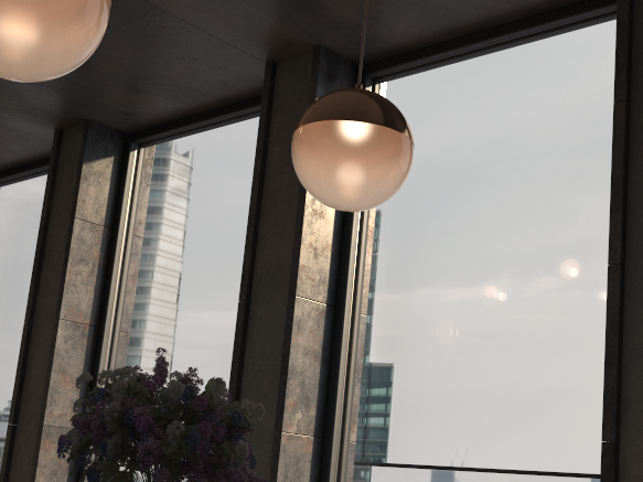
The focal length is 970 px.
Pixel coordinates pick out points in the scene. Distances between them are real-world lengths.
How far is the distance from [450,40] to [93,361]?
9.33ft

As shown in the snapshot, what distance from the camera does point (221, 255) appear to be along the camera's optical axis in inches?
207

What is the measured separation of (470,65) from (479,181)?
0.56m

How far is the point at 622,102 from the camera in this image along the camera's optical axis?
339 centimetres

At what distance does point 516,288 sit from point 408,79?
1.25 meters

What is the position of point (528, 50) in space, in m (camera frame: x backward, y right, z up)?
(-4.13, 0.88, 0.81)

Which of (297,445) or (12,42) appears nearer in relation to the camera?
(12,42)

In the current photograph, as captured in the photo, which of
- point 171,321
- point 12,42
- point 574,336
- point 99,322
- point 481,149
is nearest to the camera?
point 12,42

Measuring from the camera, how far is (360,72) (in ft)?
6.44

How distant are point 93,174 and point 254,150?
3.88 ft

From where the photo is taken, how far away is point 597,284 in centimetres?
362

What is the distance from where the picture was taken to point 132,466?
4.76 feet

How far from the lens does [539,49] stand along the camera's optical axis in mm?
4090

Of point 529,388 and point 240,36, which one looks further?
point 240,36

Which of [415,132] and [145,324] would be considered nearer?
[415,132]

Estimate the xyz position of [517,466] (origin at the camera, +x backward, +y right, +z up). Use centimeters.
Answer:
(-366, 75, -87)

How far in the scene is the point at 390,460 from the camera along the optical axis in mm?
4103

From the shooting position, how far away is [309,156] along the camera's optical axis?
1843 millimetres

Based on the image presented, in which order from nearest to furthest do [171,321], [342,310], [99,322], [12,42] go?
[12,42] < [342,310] < [171,321] < [99,322]

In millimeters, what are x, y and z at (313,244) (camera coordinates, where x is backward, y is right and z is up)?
(-4445, -33, -16)

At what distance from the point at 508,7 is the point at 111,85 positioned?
232cm

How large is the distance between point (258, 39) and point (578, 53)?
152 centimetres

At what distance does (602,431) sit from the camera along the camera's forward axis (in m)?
3.13
